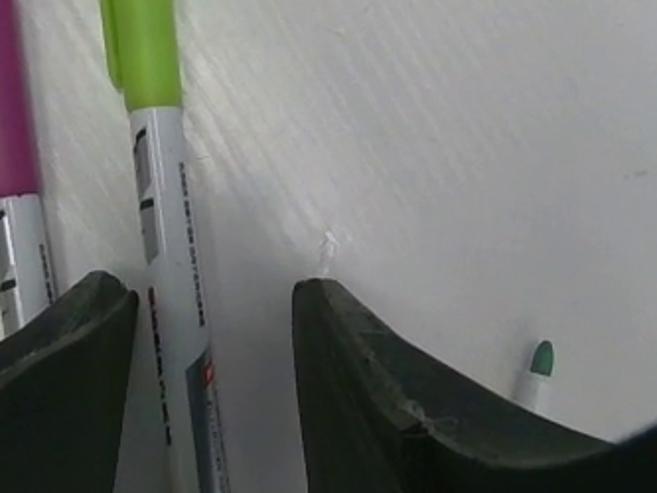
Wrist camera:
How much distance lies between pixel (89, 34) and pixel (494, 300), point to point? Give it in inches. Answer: approx. 3.8 inches
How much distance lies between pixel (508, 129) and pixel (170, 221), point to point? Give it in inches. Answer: approx. 2.8 inches
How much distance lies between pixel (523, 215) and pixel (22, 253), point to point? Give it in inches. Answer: approx. 3.9 inches
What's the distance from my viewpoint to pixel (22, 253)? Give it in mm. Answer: approx. 136 millimeters
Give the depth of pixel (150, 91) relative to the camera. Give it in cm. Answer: approx. 13.9 centimeters
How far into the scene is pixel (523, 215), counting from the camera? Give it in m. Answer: approx. 0.162 meters
